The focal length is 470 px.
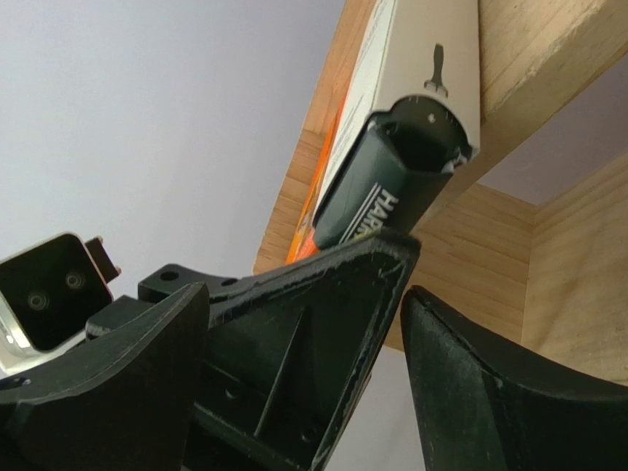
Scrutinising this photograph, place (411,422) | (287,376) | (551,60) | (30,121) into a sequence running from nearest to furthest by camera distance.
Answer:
(551,60), (287,376), (30,121), (411,422)

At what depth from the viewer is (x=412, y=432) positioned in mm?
651

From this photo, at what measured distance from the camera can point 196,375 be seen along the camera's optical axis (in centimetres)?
13.1

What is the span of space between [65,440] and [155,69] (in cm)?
53.9

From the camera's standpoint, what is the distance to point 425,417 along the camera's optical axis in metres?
0.115

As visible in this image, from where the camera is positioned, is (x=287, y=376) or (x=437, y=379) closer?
(x=437, y=379)

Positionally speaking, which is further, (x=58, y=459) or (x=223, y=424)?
(x=223, y=424)

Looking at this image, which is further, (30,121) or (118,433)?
(30,121)

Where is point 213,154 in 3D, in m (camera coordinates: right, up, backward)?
(-0.121, 0.097, -0.557)

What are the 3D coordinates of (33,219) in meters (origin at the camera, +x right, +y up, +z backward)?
(-0.346, 0.020, -0.565)

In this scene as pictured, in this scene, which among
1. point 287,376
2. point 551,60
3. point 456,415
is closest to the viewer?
point 456,415

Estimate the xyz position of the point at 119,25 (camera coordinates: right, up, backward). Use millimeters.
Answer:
(-219, 236, -518)

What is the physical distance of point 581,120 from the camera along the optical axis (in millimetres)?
551

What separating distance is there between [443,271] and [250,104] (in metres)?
0.289

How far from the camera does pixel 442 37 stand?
15.4cm

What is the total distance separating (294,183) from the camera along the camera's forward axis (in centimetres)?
43.8

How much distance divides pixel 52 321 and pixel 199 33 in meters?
0.424

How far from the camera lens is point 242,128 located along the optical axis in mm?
552

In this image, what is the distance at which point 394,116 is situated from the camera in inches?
4.91

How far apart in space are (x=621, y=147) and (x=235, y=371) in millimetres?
573

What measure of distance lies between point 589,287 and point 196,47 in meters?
0.465

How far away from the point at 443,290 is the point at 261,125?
0.921 ft

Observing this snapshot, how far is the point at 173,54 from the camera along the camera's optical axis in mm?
529
